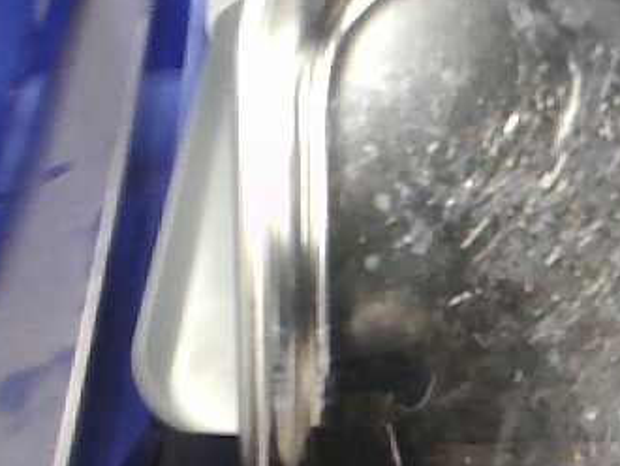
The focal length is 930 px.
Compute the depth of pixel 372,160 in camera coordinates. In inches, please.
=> roughly 5.8 in
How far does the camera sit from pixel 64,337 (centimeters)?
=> roughly 30.0 cm
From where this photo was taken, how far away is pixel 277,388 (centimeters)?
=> roughly 11.3 cm
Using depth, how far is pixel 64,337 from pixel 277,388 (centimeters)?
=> roughly 20.2 cm
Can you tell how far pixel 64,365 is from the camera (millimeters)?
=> roughly 292 mm
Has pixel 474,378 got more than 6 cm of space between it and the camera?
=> yes
